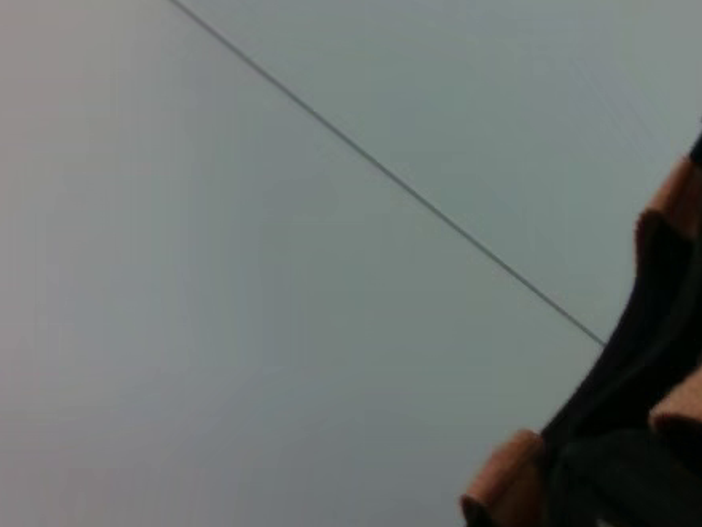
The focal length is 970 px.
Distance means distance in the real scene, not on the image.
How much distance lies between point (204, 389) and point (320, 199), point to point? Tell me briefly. They're about 13.6 centimeters apart.
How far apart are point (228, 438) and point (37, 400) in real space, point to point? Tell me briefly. Looks like 9.5 centimeters.
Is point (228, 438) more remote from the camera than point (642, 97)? no
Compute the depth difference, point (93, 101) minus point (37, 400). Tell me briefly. 8.5 centimeters farther.
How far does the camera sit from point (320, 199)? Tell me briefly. That's 57.0 centimeters.
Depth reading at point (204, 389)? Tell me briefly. Its depth is about 50.2 centimeters.
